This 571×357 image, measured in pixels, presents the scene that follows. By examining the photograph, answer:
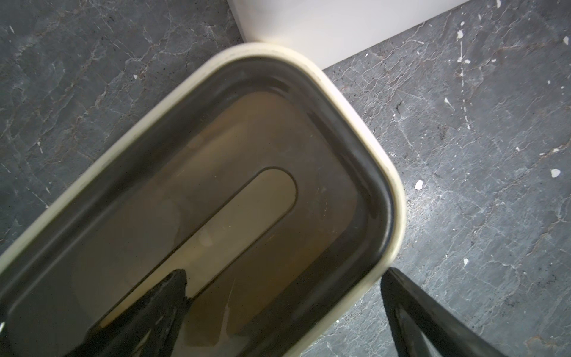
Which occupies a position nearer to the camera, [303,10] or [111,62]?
[303,10]

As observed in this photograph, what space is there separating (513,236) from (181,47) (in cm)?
29.5

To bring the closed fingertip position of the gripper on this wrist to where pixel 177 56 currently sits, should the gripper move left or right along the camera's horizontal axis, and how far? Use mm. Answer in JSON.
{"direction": "left", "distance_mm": 80}

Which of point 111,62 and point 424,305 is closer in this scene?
point 424,305

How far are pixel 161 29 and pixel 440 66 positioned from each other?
213mm

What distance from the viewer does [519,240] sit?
0.526 ft

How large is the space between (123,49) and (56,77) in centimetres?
5.4

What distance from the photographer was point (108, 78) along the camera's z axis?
149mm

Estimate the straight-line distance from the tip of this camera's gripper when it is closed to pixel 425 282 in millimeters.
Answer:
134

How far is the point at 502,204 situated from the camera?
15.9 cm

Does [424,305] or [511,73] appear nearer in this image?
[424,305]

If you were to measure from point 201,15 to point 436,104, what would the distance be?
18.9 centimetres

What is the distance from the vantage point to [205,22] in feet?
0.487

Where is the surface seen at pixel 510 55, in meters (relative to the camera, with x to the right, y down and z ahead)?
(0.175, -0.084, 0.154)

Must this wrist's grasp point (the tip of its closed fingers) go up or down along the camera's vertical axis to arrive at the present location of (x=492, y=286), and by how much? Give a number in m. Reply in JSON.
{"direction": "down", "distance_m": 0.037}

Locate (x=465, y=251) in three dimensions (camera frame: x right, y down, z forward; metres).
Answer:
(0.145, 0.060, 0.160)

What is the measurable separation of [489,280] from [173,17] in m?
0.312

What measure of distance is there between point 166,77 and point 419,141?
7.80 inches

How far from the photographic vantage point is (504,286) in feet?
0.530

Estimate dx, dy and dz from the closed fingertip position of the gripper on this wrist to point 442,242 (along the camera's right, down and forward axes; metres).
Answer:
(0.125, 0.003, 0.064)

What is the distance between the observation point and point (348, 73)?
152 mm

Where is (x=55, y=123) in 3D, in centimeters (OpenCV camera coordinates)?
(-17.3, -3.3, 15.0)

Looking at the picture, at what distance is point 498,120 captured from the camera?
0.156 metres

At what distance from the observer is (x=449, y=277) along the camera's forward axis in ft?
0.527

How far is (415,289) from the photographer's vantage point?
0.251 feet
